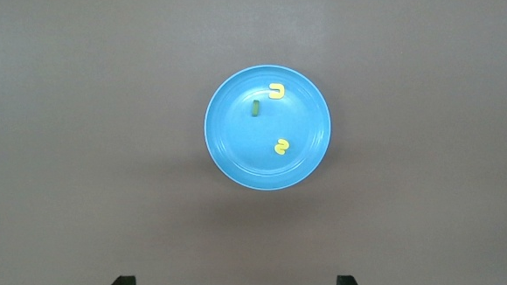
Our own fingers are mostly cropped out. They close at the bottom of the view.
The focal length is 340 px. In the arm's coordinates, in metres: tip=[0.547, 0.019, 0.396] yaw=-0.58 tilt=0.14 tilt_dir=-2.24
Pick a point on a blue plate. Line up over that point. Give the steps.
Blue plate: at (267, 128)
Going straight down, the gripper lands at: (255, 137)
Gap right in the picture ~ 0.019 m
Gap up in the picture ~ 0.013 m
Picture right, in the arm's axes = (cos(yaw), sin(yaw)) = (cos(-0.58), sin(-0.58)) = (0.836, -0.548)
Picture up, in the arm's axes = (-sin(yaw), cos(yaw)) = (0.548, 0.836)
Move = gap right * picture right + gap up * picture up = 0.019 * (0.836, -0.548) + 0.013 * (0.548, 0.836) = (0.023, 0.000) m
New position = tip + move = (0.547, 0.019) + (0.023, 0.000) = (0.570, 0.019) m
Length of the move = sqrt(0.023**2 + 0.000**2) = 0.023 m
Already lined up (within 0.02 m)? 0.023 >= 0.02, so no
